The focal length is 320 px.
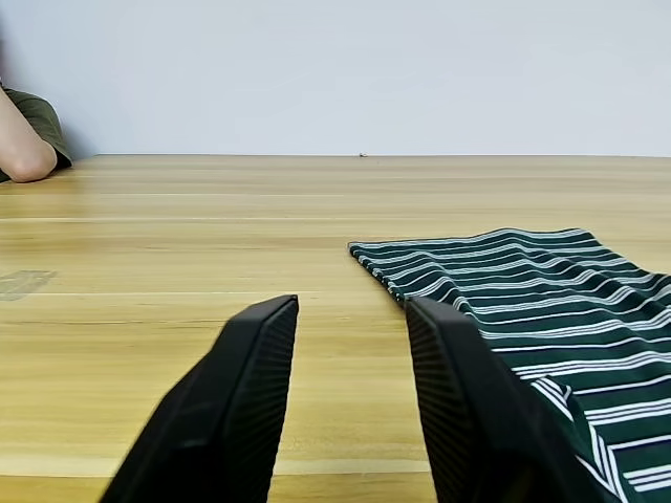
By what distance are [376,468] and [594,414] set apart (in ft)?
0.413

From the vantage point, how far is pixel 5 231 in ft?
1.227

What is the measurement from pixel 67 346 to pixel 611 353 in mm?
373

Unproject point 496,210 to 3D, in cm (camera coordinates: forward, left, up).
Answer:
(46.7, -22.8, 9.1)

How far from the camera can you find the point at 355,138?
2.467 feet

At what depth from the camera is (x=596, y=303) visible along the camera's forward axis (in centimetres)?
26.7

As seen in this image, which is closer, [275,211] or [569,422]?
[569,422]

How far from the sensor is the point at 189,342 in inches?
9.06

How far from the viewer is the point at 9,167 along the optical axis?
0.544m

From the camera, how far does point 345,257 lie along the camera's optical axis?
33.9 cm

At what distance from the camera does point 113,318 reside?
9.80 inches

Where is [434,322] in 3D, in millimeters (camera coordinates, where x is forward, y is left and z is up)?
(74, -22, -12)

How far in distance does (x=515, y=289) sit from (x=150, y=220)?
0.427 m

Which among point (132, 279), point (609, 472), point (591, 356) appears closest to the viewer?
point (609, 472)

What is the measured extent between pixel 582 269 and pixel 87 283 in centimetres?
46.4

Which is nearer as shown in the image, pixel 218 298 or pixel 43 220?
pixel 218 298

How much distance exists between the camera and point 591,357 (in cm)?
21.0

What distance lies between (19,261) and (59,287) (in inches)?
3.36

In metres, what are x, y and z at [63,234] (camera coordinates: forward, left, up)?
(0.370, 0.324, 0.044)

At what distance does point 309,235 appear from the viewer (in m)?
0.382

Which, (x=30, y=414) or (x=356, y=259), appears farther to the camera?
(x=356, y=259)

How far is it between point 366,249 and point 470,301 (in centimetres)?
12.2

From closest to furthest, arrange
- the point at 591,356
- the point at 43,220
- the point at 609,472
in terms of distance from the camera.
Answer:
1. the point at 609,472
2. the point at 591,356
3. the point at 43,220
